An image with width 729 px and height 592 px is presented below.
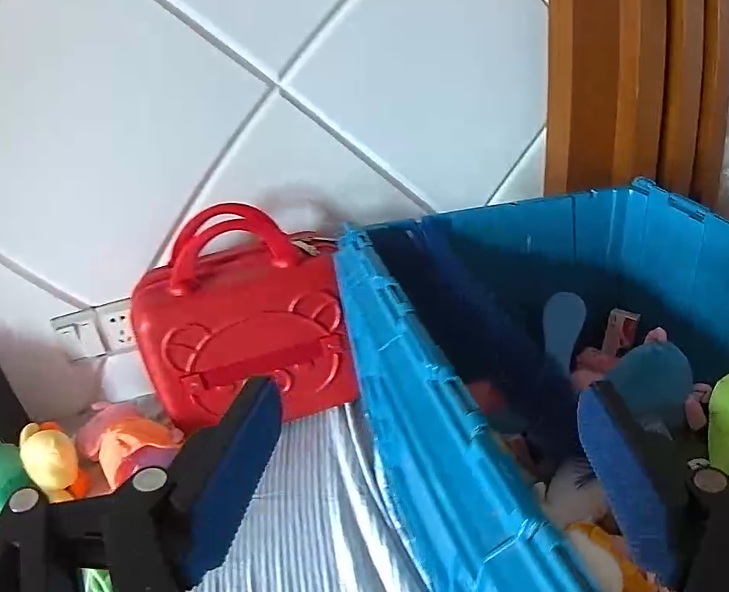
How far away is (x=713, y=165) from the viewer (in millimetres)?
805

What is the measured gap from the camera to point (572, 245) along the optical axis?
555mm

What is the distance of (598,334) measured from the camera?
602 millimetres

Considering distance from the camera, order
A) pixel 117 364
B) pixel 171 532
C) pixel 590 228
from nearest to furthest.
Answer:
1. pixel 171 532
2. pixel 590 228
3. pixel 117 364

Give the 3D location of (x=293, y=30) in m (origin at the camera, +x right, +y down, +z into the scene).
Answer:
(-0.106, -0.355, 0.568)

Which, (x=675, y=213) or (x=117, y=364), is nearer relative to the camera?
(x=675, y=213)

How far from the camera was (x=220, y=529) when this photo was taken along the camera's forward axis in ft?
0.264

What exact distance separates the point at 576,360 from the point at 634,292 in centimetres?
12.5

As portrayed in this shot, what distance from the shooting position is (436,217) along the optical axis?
1.657 feet

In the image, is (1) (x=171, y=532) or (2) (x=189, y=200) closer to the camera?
(1) (x=171, y=532)

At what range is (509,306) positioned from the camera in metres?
0.561

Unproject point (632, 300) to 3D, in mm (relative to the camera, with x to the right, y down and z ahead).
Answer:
(362, 12, 573)

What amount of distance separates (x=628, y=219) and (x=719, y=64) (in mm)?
536

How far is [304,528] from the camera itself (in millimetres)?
507

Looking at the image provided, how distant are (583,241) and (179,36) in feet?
1.938

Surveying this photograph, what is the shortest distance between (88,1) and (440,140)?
574 millimetres

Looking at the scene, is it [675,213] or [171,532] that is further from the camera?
[675,213]

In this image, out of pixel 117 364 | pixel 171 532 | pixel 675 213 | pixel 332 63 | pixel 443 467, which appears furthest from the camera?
pixel 117 364

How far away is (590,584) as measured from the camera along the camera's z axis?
14.3cm

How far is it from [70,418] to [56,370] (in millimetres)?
92

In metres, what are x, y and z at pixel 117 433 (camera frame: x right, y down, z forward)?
(-0.315, 0.176, 0.525)

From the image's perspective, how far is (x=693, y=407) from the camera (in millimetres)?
390

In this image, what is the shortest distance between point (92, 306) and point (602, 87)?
87.6 centimetres
